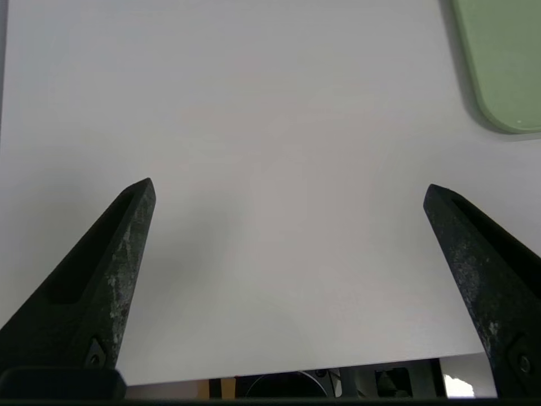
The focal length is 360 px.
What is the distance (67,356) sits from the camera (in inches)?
2.47

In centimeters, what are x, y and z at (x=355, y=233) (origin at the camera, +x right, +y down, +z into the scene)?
(6.9, 2.5, 29.7)

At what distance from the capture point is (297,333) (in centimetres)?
28.1

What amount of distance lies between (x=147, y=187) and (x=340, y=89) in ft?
0.829

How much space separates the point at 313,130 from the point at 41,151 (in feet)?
0.793

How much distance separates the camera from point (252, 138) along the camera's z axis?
0.316m

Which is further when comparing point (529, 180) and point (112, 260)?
point (529, 180)

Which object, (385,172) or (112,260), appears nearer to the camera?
(112,260)

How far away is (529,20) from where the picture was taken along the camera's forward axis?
1.092 feet

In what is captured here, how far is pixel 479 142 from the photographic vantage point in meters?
0.312

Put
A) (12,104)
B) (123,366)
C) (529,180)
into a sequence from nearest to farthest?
(123,366)
(529,180)
(12,104)

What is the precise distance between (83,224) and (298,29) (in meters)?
0.260

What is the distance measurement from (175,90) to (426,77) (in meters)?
0.225

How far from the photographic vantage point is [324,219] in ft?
0.984

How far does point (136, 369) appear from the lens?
0.906ft

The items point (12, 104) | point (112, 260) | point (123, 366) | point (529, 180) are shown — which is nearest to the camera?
point (112, 260)

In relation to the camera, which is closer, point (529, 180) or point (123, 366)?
point (123, 366)

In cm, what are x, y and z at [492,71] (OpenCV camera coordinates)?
(19.6, -11.6, 32.3)

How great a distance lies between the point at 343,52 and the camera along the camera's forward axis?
332 mm

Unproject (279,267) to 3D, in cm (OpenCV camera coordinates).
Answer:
(0.7, 5.1, 29.2)

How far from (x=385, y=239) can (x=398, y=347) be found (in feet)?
0.272

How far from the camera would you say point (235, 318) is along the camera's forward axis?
284mm

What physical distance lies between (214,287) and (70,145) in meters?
0.181
